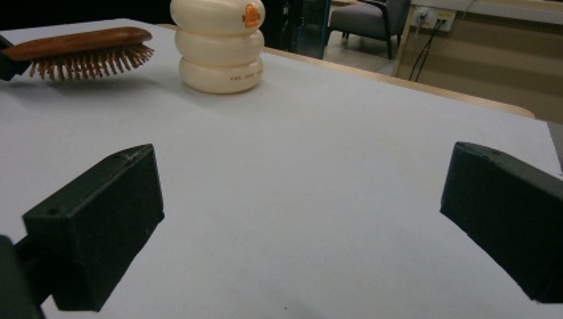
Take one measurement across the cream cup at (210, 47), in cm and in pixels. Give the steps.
Actual size ≈ 9.6 cm
Opposite edges: (177, 47), (263, 47)
Size in the image = 263 - 177 = 86 px
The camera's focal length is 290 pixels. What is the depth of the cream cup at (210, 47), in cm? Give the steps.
Depth = focal length · actual size / size in the image = 290 · 9.6 / 86 = 32.4 cm
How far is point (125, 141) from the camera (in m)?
0.247
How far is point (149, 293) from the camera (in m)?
0.139
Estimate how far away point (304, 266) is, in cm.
15.6
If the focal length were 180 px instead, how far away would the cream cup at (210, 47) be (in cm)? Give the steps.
Depth = focal length · actual size / size in the image = 180 · 9.6 / 86 = 20.1 cm
